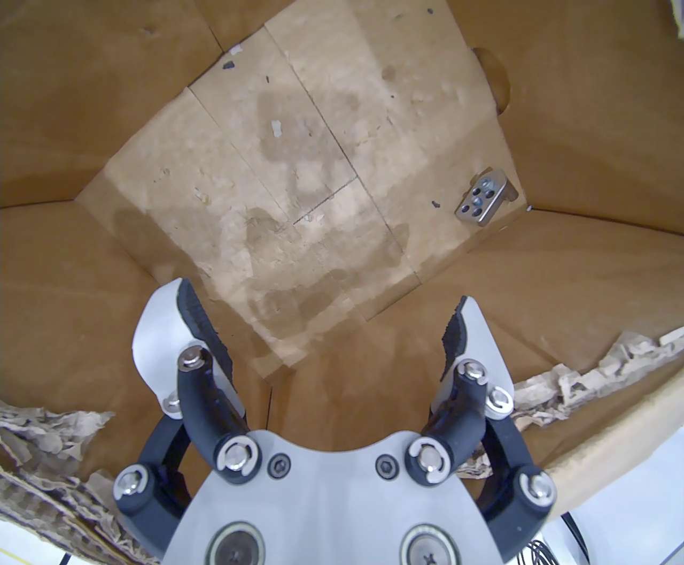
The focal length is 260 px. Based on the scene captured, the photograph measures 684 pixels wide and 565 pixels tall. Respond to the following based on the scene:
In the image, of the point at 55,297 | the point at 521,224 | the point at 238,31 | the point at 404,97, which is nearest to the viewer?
the point at 55,297

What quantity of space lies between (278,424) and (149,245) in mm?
164

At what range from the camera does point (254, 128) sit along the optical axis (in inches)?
6.70

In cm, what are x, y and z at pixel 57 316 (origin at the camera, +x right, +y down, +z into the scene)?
(-12.8, 1.2, 11.1)

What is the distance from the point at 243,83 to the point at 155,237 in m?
0.122

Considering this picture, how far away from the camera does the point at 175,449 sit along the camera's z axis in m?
0.077

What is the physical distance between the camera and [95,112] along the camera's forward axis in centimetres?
11.8

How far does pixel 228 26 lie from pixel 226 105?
42mm

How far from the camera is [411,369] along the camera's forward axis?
0.528 feet

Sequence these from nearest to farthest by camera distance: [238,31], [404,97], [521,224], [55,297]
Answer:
[55,297] < [238,31] < [404,97] < [521,224]

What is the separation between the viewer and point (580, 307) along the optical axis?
0.125m

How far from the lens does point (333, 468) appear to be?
0.059m

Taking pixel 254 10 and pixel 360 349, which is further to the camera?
pixel 360 349

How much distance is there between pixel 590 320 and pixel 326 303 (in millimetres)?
167

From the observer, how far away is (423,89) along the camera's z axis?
6.81 inches

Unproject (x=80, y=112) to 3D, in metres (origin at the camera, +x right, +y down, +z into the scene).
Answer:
(-0.120, -0.085, 0.110)

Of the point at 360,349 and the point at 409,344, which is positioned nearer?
the point at 409,344

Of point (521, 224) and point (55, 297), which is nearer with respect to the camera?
point (55, 297)

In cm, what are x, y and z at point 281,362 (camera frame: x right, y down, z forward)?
(-4.7, 6.6, 23.3)

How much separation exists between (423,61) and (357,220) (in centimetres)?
11.6

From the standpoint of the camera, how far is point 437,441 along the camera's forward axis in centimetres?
6.2

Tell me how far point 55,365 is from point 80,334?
0.069 feet

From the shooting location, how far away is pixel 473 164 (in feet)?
0.641
